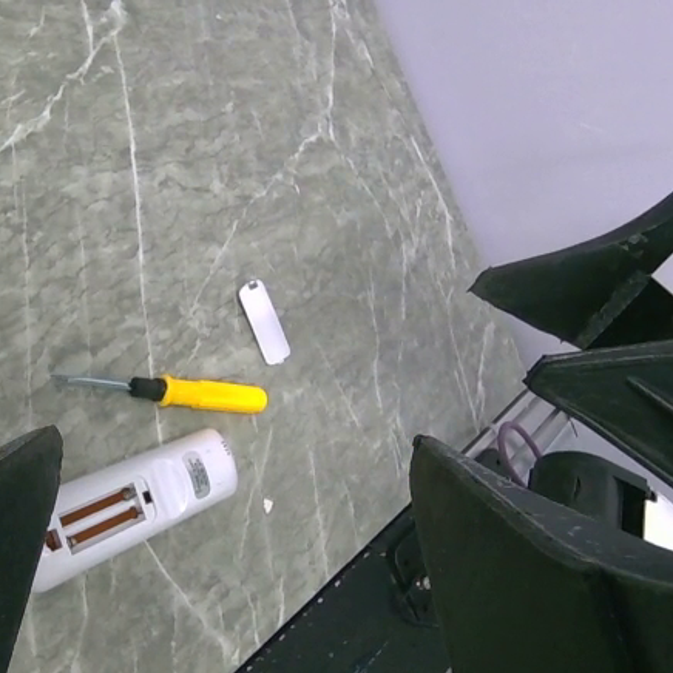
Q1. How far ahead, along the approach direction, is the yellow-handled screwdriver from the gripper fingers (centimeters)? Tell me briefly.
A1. Something like 13.9 centimeters.

